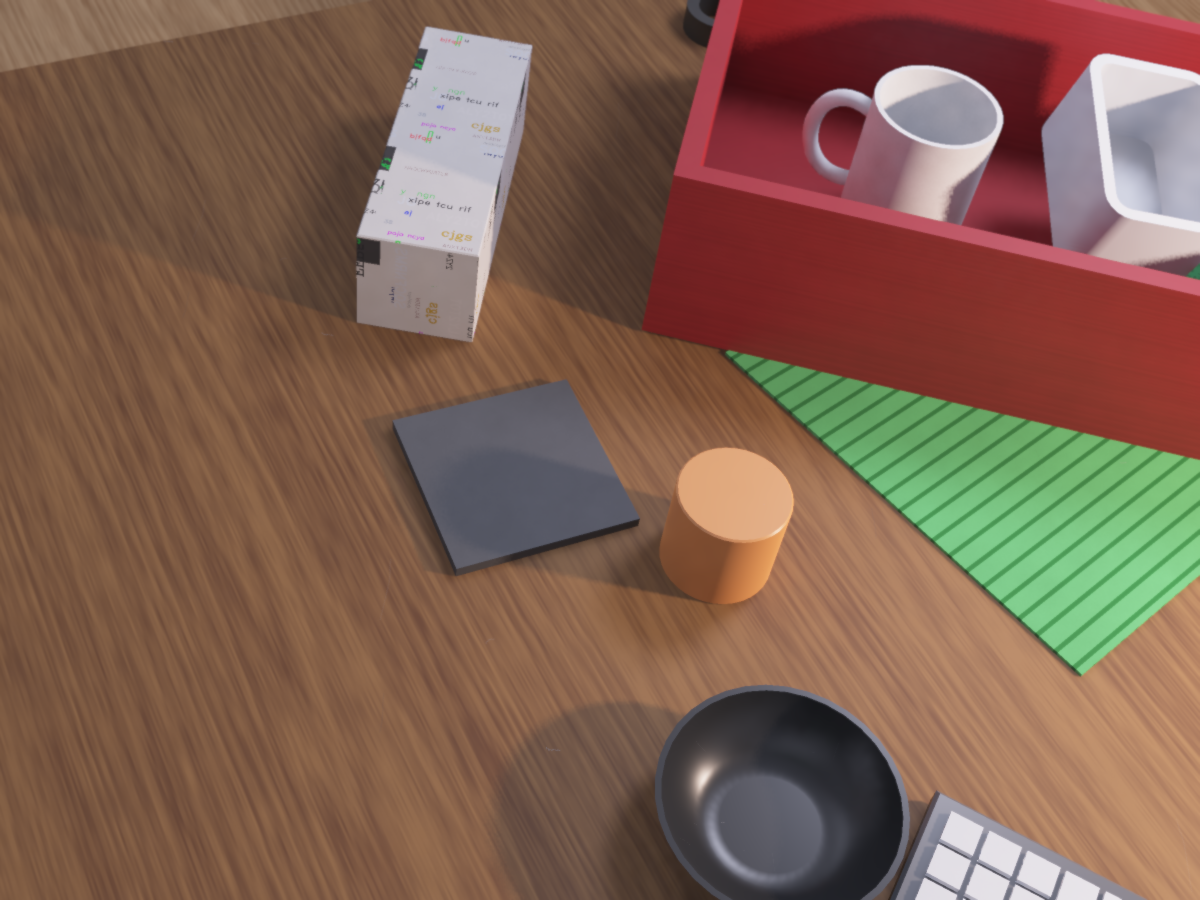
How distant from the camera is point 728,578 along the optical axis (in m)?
0.765

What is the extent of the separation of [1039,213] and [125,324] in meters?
0.588

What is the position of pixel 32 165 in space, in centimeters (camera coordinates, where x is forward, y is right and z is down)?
(92.7, -34.8, -17.4)

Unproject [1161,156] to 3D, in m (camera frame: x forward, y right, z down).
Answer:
(0.950, 0.353, -0.184)

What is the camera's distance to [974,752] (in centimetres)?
74.7

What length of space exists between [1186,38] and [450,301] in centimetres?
50.0

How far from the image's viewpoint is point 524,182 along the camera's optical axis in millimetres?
972

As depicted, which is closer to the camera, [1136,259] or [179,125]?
[1136,259]

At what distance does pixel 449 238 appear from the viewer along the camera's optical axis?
2.724 feet

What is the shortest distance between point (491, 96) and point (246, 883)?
1.586 ft

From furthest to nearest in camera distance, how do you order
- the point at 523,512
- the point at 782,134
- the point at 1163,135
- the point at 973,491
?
1. the point at 782,134
2. the point at 1163,135
3. the point at 973,491
4. the point at 523,512

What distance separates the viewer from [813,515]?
0.828 meters

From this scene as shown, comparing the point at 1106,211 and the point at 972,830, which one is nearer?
the point at 972,830

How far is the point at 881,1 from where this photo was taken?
0.981 metres

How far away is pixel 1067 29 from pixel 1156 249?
0.182m

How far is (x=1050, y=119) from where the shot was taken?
37.08 inches

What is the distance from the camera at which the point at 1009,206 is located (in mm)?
1008

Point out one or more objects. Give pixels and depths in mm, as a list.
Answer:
- tile [513,476]: 811 mm
- mug [907,158]: 892 mm
